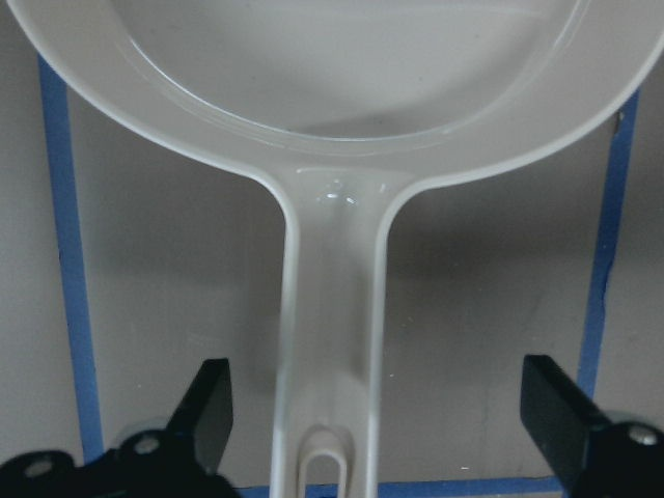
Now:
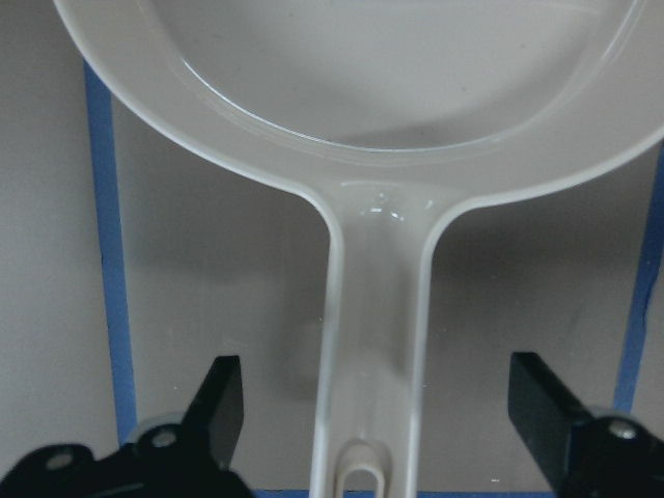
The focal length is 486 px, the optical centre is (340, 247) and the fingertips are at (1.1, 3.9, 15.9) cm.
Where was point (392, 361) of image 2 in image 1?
[352, 348]
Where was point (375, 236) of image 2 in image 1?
[330, 221]
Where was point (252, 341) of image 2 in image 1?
[217, 336]
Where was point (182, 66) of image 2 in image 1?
[137, 56]
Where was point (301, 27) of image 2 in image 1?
[259, 18]
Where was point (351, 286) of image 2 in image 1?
[307, 272]
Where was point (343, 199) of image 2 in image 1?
[299, 185]
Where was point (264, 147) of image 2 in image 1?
[221, 136]
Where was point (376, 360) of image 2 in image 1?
[335, 348]
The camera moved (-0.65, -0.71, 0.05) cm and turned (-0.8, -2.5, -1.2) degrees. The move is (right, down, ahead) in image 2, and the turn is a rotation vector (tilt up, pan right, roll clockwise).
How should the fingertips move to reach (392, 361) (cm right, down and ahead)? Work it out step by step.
In image 1: (352, 348)
Lens distortion: small
Corrected for the turn = (352, 348) rotated by (0.8, 2.5, 1.2) degrees = (371, 342)
Shift in x = 371 - 392 = -21 px
Pixels from centre = 371 - 340 = 31 px
Depth = (focal length * move right - pixels from centre * move ahead) / shift = (486 * (-0.65) - 31 * 0.05) / (-21) = (-315.9 - 1.55) / (-21) = -317.45 / (-21) = 15.1 cm
Right of the camera = (x - centre x) * depth / focal length = (392 - 340) * 15.1 / 486 = 1.6 cm
Down from the camera = (y - centre y) * depth / focal length = (361 - 247) * 15.1 / 486 = 3.5 cm
From the fingertips = (right, down, depth) - fingertips = (1.6, 3.5, 15.1) - (1.1, 3.9, 15.9) = (0.5, -0.4, -0.8) cm
Between the fingers? yes
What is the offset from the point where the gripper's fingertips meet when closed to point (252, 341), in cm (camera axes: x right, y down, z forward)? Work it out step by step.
In image 1: (217, 336)
Lens distortion: small
Corrected for the turn = (217, 336) rotated by (0.8, 2.5, 1.2) degrees = (238, 326)
Shift in y = 326 - 341 = -15 px
Pixels from centre = 326 - 247 = 79 px
Depth = (focal length * move down - pixels from centre * move ahead) / shift = (486 * (-0.71) - 79 * 0.05) / (-15) = (-345.06 - 3.95) / (-15) = -349.01 / (-15) = 23.3 cm
Right of the camera = (x - centre x) * depth / focal length = (252 - 340) * 23.3 / 486 = -4.2 cm
Down from the camera = (y - centre y) * depth / focal length = (341 - 247) * 23.3 / 486 = 4.5 cm
From the fingertips = (right, down, depth) - fingertips = (-4.2, 4.5, 23.3) - (1.1, 3.9, 15.9) = (-5.3, 0.6, 7.4) cm
Between the fingers? no
